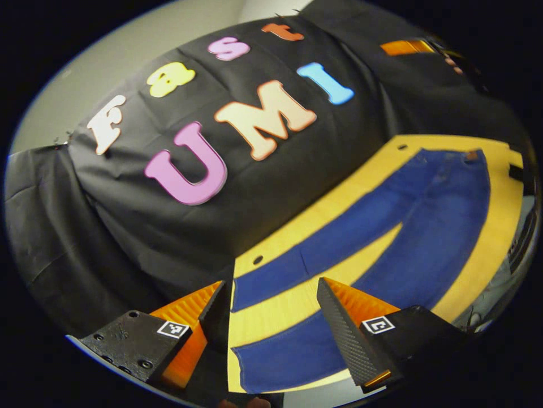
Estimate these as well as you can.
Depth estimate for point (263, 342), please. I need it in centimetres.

32.4 centimetres.

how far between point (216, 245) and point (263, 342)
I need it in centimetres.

56.5 centimetres.

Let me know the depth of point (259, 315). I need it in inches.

16.9 inches.

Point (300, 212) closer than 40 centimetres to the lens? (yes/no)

No.

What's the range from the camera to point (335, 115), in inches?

27.9 inches.

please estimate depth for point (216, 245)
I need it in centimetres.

80.7 centimetres.

